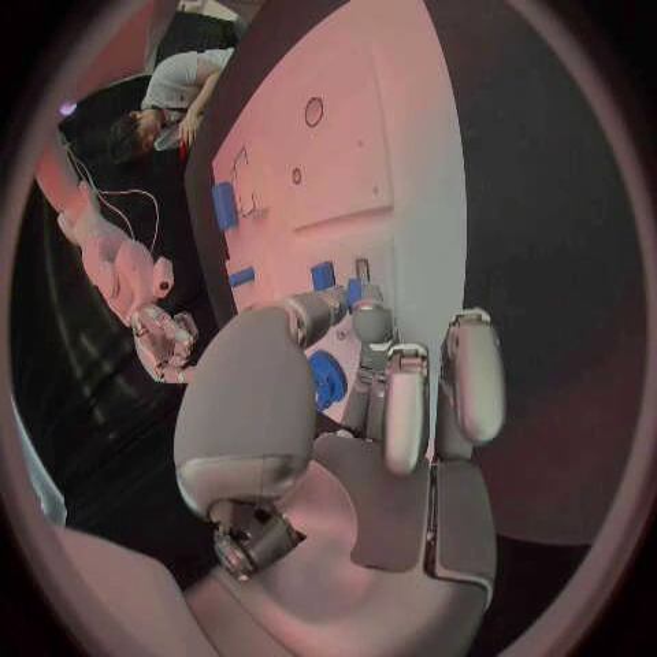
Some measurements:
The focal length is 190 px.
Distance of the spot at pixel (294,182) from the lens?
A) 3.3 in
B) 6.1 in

B

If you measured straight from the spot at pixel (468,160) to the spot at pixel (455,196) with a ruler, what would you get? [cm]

2.2 cm

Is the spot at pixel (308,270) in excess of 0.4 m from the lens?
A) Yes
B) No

B

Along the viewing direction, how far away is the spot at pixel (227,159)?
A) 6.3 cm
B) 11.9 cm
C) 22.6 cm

C

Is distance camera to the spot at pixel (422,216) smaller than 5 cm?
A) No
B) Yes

A

